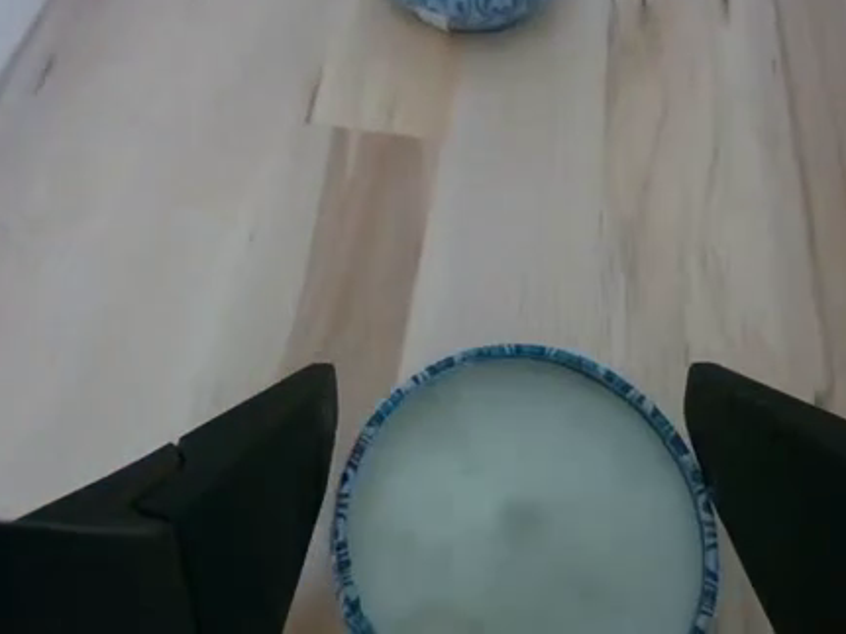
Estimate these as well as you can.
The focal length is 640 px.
[request] Relative to the claw's center line in the wrist camera, how far up or down is the blue-rimmed white tealight candle at pixel (517, 499)?
[reply] 14 mm down.
